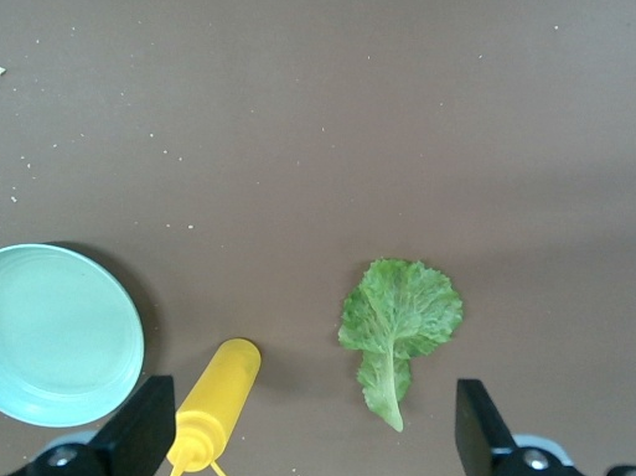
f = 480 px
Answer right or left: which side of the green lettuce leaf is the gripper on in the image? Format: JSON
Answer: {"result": "left"}
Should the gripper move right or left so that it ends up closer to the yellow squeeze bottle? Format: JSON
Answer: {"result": "left"}
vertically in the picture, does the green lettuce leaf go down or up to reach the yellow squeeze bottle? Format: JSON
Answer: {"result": "down"}
